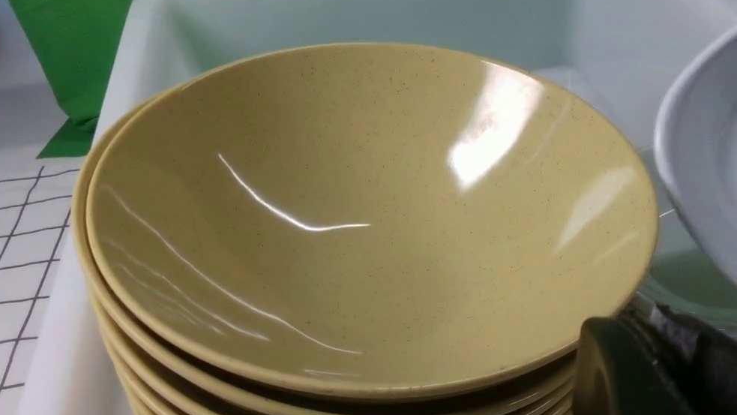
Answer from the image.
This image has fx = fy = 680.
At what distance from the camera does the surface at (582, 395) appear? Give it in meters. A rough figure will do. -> 0.11
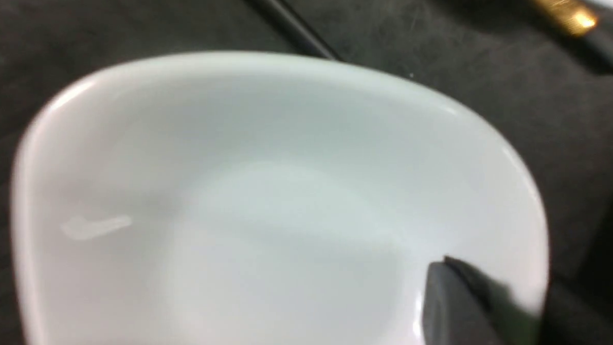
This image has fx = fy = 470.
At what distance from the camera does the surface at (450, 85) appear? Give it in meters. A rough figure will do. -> 0.14
